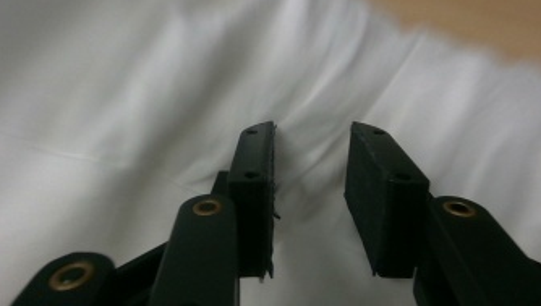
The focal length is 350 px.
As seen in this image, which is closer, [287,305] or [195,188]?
[287,305]

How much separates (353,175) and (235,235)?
2.41 inches

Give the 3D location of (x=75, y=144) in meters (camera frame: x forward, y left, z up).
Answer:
(0.177, 0.097, 0.004)

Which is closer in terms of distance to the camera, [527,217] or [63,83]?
[527,217]

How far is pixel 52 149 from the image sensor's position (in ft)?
0.58

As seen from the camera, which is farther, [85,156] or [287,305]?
[85,156]

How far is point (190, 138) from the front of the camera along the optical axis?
17.1cm

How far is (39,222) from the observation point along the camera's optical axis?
15.6 cm

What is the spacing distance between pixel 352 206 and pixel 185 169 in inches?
3.22

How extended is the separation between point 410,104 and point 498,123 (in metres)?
0.04

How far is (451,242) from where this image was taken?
0.06 meters

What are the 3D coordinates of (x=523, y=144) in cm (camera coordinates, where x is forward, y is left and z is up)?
(14.6, -10.7, 0.3)

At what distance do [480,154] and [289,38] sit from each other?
11.0cm

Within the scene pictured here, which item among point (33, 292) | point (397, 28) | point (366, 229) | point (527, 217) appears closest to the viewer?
point (33, 292)

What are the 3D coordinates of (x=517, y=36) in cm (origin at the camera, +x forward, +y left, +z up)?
(18.7, -13.6, 6.4)

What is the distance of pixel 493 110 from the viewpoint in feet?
0.51

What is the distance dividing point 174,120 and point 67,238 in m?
0.07

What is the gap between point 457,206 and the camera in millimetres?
74

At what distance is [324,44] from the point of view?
7.30 inches

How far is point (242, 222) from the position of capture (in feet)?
0.27

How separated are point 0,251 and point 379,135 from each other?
0.16 m

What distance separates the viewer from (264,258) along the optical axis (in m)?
0.09

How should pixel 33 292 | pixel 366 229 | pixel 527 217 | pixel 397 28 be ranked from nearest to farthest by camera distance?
pixel 33 292
pixel 366 229
pixel 527 217
pixel 397 28
